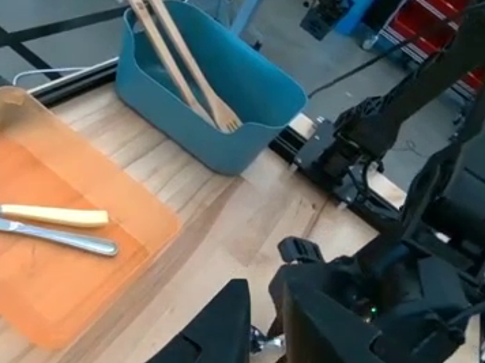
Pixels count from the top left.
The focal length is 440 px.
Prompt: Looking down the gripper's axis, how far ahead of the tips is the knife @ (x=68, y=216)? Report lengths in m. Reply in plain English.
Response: Along the tool axis, the knife @ (x=68, y=216) sits beyond the tool tip by 0.358 m.

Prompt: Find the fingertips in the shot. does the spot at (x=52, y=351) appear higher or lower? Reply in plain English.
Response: The spot at (x=52, y=351) is lower in the shot.

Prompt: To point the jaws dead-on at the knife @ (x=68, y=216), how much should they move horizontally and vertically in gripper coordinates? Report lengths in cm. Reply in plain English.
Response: The sideways and vertical offset from the gripper's axis to the knife @ (x=68, y=216) is 18.6 cm left and 10.0 cm down.

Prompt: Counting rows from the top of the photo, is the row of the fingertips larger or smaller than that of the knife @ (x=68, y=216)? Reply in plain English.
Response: The row number is larger for the fingertips.

